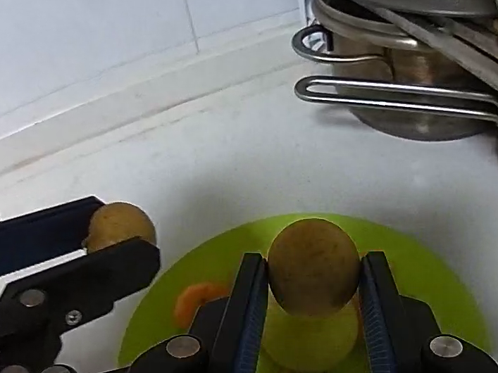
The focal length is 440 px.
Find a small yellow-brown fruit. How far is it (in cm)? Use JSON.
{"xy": [312, 259], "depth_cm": 11.0}
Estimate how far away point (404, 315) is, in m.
0.09
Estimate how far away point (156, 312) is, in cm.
25.5
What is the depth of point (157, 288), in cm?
26.7
